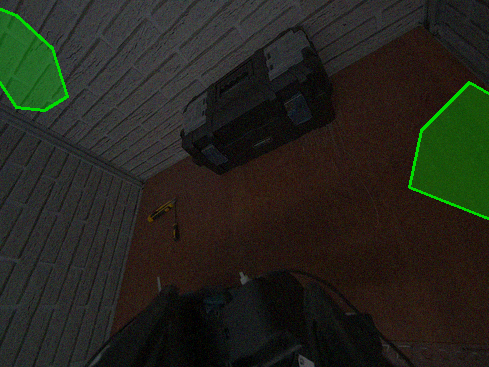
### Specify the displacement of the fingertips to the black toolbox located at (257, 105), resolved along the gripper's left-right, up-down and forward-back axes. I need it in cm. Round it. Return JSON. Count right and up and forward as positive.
{"right_cm": 2, "up_cm": 2, "forward_cm": 43}

